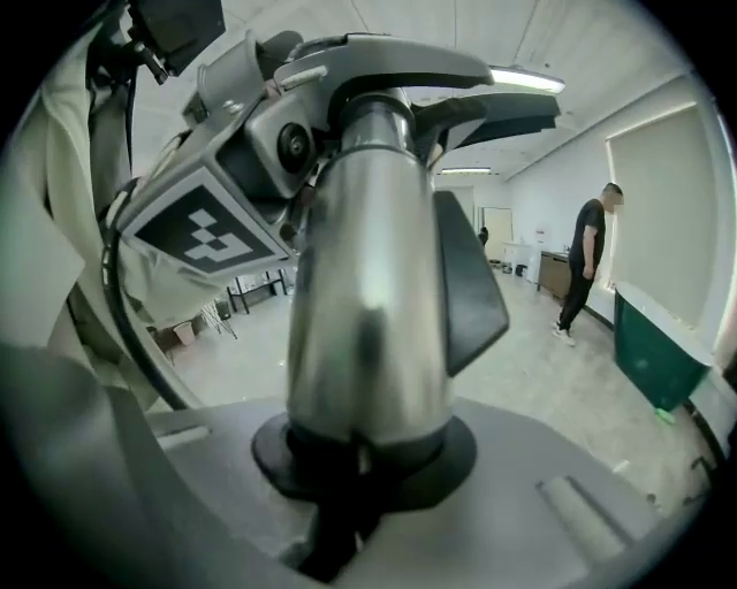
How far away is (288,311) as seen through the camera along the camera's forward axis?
8.402ft
